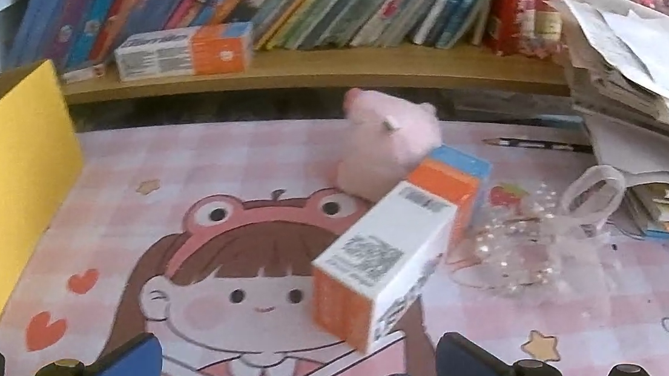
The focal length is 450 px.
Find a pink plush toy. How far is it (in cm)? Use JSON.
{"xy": [393, 131], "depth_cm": 29.1}
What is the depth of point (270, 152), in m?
0.407
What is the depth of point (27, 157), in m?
0.321
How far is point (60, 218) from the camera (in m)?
0.361
